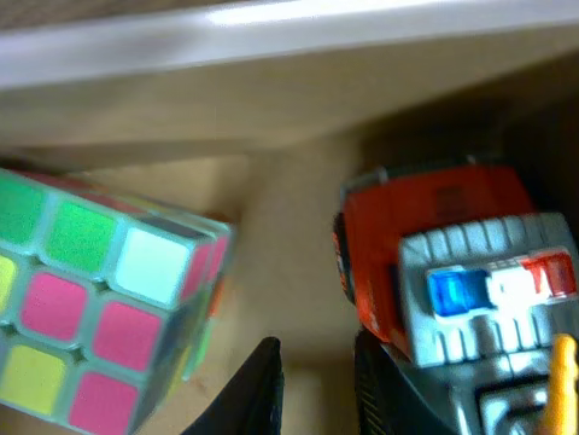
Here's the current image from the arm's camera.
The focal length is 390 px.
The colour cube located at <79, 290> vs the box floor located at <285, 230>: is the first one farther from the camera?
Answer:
no
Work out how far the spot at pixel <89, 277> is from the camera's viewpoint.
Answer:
roughly 0.11 metres
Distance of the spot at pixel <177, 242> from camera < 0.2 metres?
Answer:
yes
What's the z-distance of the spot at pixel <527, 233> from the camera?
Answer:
roughly 0.10 metres
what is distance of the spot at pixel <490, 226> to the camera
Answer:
roughly 0.10 metres
